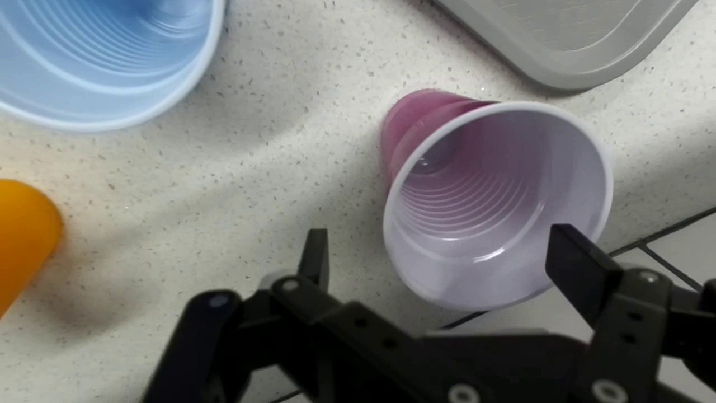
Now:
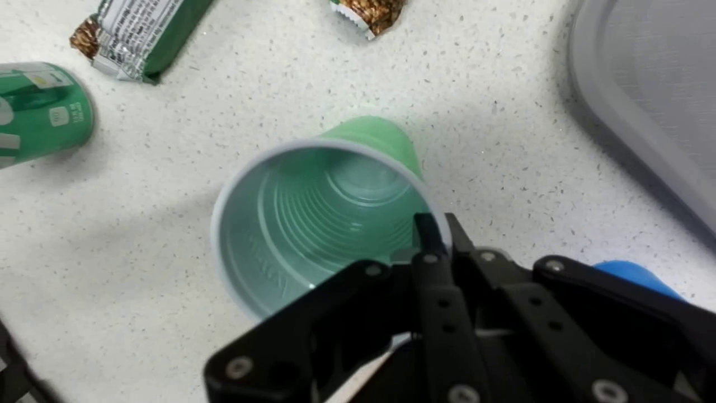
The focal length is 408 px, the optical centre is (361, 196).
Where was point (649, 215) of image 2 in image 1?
out of view
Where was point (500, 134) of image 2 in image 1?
out of view
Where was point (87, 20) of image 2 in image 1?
out of view
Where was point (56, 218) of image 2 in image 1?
out of view
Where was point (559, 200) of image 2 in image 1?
out of view
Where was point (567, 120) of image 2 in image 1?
out of view
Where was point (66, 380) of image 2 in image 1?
out of view
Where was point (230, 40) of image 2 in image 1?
out of view
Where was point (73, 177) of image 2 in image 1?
out of view
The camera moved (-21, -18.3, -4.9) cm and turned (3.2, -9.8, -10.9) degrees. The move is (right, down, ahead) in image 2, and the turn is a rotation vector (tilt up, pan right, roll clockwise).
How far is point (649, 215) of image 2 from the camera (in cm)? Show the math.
Same point in image 1: out of view, so can't triangulate
Depth ≈ 25.8 cm
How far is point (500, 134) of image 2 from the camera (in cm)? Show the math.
Same point in image 1: out of view, so can't triangulate
Depth ≈ 25.0 cm
